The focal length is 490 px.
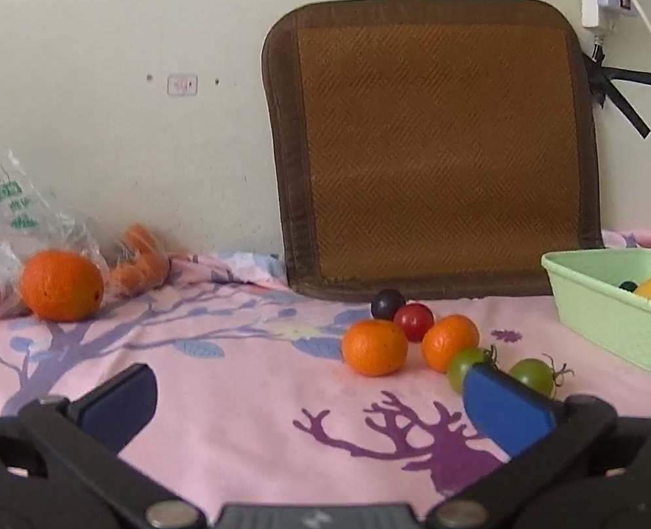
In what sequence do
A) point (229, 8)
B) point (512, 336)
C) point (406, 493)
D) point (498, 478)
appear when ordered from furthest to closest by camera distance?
1. point (229, 8)
2. point (512, 336)
3. point (406, 493)
4. point (498, 478)

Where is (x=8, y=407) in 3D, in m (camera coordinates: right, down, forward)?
(-0.182, 0.084, 0.231)

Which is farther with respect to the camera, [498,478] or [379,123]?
[379,123]

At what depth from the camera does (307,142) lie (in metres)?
0.513

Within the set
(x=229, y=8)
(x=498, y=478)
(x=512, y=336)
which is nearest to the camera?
(x=498, y=478)

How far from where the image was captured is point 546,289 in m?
0.476

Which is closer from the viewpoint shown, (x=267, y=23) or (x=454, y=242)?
(x=267, y=23)

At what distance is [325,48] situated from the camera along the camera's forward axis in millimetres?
483

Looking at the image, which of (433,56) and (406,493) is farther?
(433,56)

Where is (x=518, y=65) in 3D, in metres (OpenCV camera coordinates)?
(0.222, -0.226, 0.496)

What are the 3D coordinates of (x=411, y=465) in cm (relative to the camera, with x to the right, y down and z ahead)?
(4.0, 9.3, 21.1)

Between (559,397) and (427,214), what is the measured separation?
0.996 ft

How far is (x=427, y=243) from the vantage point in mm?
535

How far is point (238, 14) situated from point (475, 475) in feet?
1.607

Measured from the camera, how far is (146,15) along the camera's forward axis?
0.469m

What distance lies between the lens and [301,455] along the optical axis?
21.9 centimetres

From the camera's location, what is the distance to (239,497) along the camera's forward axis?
18.7 cm

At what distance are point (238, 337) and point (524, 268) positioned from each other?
33.9 cm

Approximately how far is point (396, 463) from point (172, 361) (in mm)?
170

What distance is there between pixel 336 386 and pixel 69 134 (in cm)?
42.8

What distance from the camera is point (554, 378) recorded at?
25.7 cm

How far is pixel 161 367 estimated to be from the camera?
30.1cm

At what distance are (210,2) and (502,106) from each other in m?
0.346
